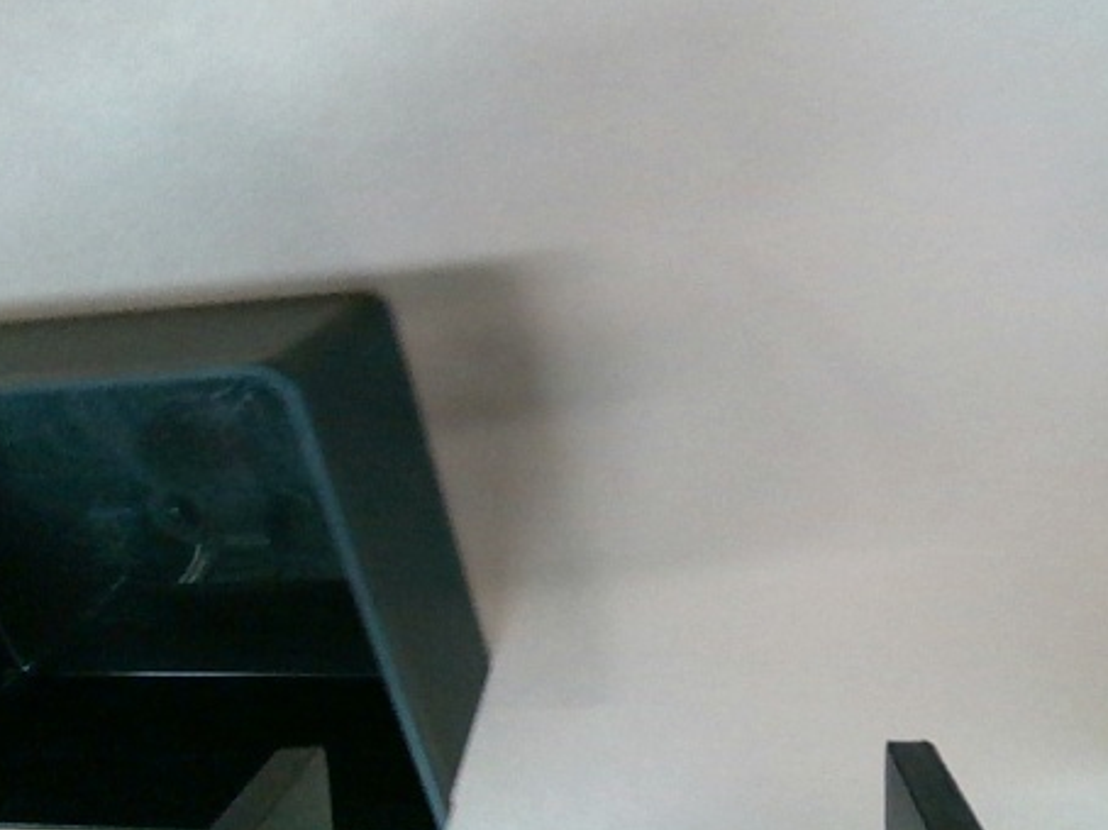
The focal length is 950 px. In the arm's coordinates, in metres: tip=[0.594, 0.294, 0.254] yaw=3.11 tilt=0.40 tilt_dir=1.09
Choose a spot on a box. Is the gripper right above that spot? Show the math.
Box: pixel (130, 557)
Going straight down, the gripper lands at: (752, 265)
Error right in the picture ≈ -0.315 m
Error up in the picture ≈ -0.160 m
Picture right, in the arm's axes = (cos(yaw), sin(yaw)) = (cos(3.11), sin(3.11)) = (-1.000, 0.032)
Picture up, in the arm's axes = (-sin(yaw), cos(yaw)) = (-0.032, -1.000)
Move = error right · picture right + error up · picture up = -0.315 · (-1.000, 0.032) + (-0.160) · (-0.032, -1.000) = (0.320, 0.150) m
New position = tip + move = (0.594, 0.294) + (0.320, 0.150) = (0.914, 0.444) m
Distance to move = √(0.320² + 0.150²) = 0.353 m
Lined up (within 0.02 m)? 0.353 ≥ 0.02, so no
